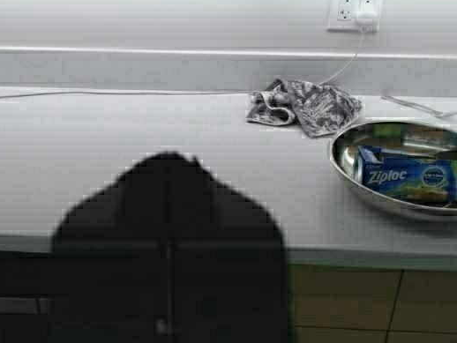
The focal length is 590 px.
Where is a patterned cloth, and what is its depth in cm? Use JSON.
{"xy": [322, 108], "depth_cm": 114.0}
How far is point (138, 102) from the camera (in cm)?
122.9
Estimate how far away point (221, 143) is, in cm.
107.8
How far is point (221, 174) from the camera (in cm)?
98.0
